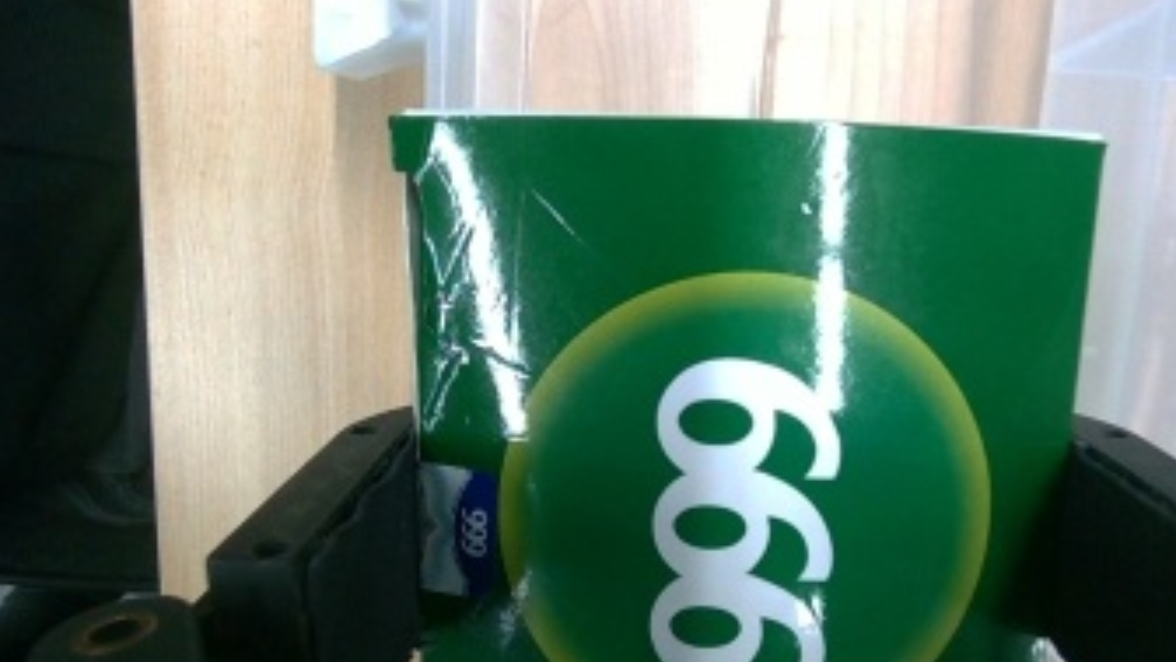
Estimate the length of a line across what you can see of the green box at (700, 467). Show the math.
Real size ≈ 6.8 cm
Edge pixels: (456, 467), (1058, 467)
Size in the image = 1058 − 456 = 602 px
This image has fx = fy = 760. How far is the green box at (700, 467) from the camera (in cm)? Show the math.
Distance from the camera = focal length × real size / size in the image = 760 × 6.8 / 602 = 8.6 cm
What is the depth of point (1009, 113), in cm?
24.8
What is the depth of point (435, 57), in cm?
15.1
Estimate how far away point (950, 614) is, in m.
0.088
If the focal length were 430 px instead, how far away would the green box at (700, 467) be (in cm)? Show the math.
Distance from the camera = focal length × real size / size in the image = 430 × 6.8 / 602 = 4.9 cm
